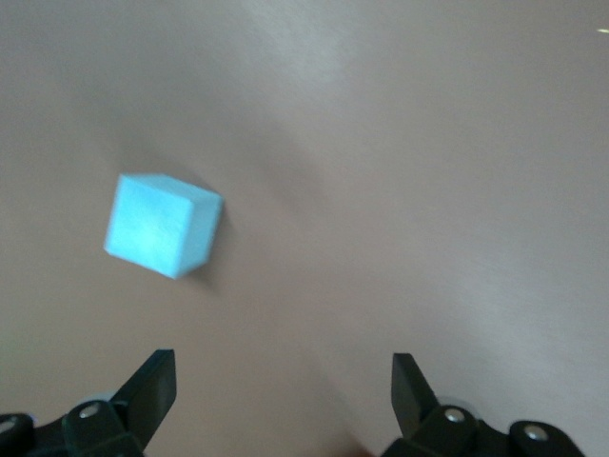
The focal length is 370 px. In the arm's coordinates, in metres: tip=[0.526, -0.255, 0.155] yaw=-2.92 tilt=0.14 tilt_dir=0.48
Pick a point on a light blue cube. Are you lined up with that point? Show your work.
Light blue cube: pixel (164, 219)
Going straight down, the gripper lands at: (319, 281)
Offset right in the picture ≈ -0.107 m
Offset up in the picture ≈ 0.060 m
Picture right, in the arm's axes = (cos(yaw), sin(yaw)) = (cos(-2.92), sin(-2.92)) = (-0.976, -0.220)
Picture up, in the arm's axes = (-sin(yaw), cos(yaw)) = (0.220, -0.976)
Move = offset right * picture right + offset up * picture up = -0.107 * (-0.976, -0.220) + 0.060 * (0.220, -0.976) = (0.118, -0.035) m
Target = tip + move = (0.526, -0.255) + (0.118, -0.035) = (0.644, -0.290) m
Distance to move = sqrt(0.118^2 + (-0.035)^2) = 0.123 m
Lined up (within 0.02 m)? 0.123 >= 0.02, so no
